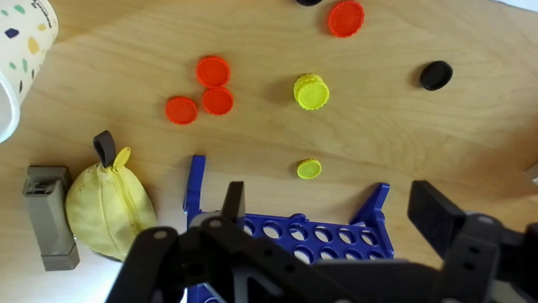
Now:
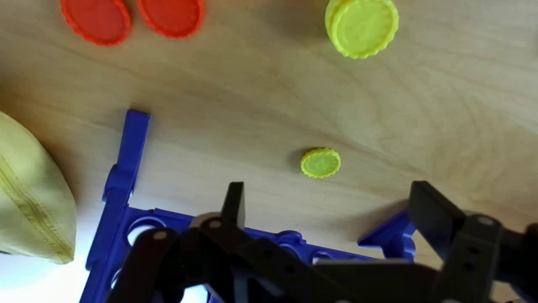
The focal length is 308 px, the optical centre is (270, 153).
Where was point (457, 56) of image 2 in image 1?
[368, 97]
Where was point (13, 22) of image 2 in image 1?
[139, 120]
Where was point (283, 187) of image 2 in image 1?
[289, 189]
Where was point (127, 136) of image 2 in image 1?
[195, 170]
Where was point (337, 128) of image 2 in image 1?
[314, 146]
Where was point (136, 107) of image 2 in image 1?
[198, 153]
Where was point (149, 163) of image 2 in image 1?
[204, 187]
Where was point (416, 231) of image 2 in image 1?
[388, 208]
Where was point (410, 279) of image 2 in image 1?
on the gripper
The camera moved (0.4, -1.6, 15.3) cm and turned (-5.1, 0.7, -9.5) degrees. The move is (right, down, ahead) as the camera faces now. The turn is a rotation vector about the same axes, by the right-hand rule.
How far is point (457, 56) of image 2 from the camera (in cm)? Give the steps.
Match in image 1: (368, 97)
Lens distortion: small
With the camera's turn undone = (368, 97) rotated by (5.1, -0.7, 9.5) degrees = (376, 86)
Parallax in x = 376 − 457 = -81 px
Pixels from centre = 376 − 270 = 106 px
Depth = (focal length × move right − pixels from centre × move ahead) / parallax = (308 × 0.4 − 106 × 15.3) / (-81) = (123.2 − 1621.8) / (-81) = -1498.6 / (-81) = 18.5 cm
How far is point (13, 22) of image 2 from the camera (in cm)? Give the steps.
Match in image 1: (139, 120)
Lens distortion: small
With the camera's turn undone = (139, 120) rotated by (5.1, -0.7, 9.5) degrees = (142, 70)
Parallax in x = 142 − 13 = 129 px
Pixels from centre = 142 − 270 = -128 px
Depth = (focal length × move right − pixels from centre × move ahead) / parallax = (308 × 0.4 − (-128) × 15.3) / 129 = (123.2 − (-1958.4)) / 129 = 2081.6 / 129 = 16.1 cm
